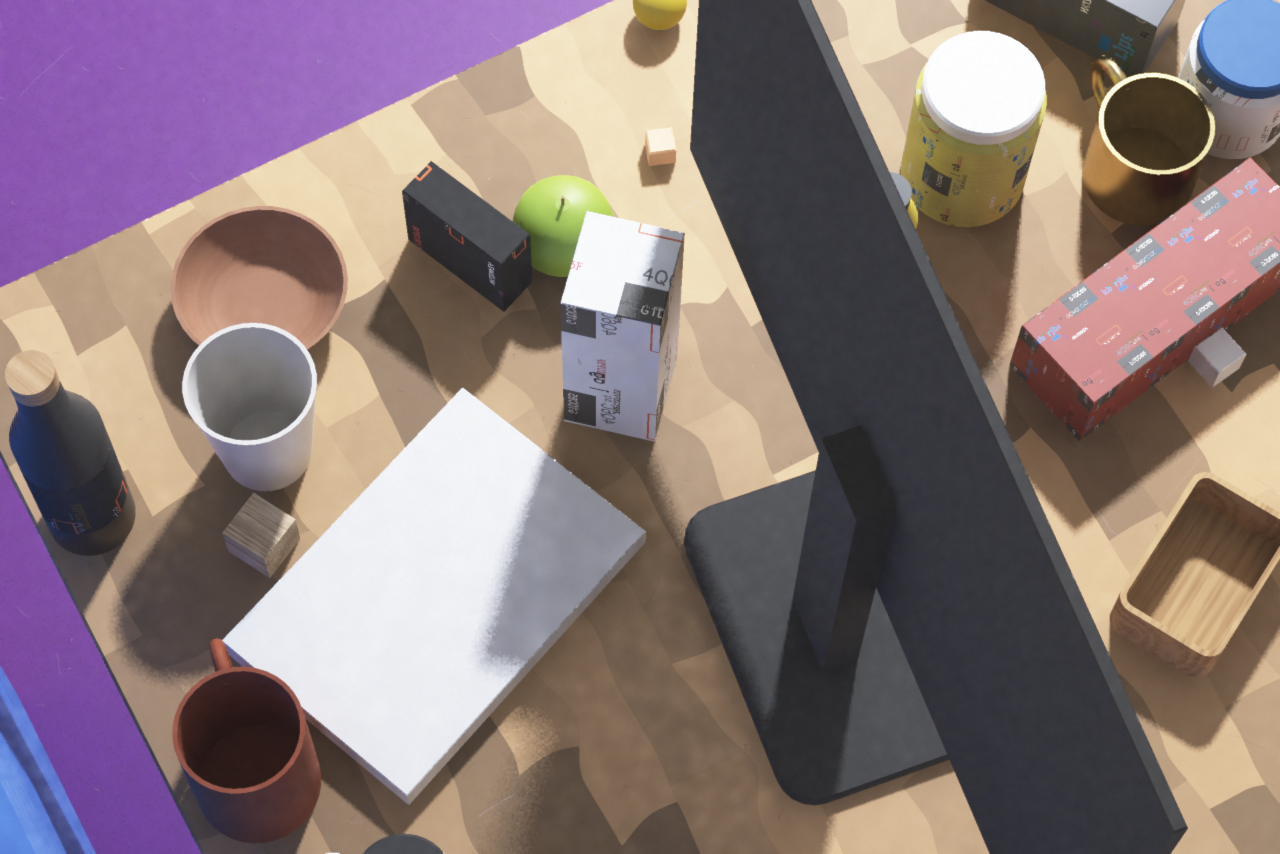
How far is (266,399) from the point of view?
1.967m

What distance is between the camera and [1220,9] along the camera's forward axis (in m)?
2.009

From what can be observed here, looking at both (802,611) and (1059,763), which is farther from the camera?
(802,611)

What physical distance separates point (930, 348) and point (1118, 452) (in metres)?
0.535

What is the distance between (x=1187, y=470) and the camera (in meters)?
1.976

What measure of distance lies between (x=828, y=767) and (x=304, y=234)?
0.525 metres

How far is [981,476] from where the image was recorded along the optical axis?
1.464 m

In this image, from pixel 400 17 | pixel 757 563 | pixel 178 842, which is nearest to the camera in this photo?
pixel 757 563

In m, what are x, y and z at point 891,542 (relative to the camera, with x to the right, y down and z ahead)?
(0.150, 0.069, 1.707)

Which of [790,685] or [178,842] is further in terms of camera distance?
[178,842]

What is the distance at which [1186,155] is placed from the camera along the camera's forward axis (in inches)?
81.40

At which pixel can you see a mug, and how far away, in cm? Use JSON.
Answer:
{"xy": [246, 750], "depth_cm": 188.2}

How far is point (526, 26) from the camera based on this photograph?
117.36 inches

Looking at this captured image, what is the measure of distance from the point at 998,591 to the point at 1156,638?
0.426 m

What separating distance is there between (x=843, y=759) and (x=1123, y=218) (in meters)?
0.455

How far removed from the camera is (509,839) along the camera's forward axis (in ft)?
6.117

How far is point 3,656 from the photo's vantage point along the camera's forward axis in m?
2.697

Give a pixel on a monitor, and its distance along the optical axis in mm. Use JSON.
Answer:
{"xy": [892, 494], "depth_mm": 1666}

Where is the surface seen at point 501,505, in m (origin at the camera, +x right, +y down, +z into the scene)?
(-0.093, 0.053, 1.935)
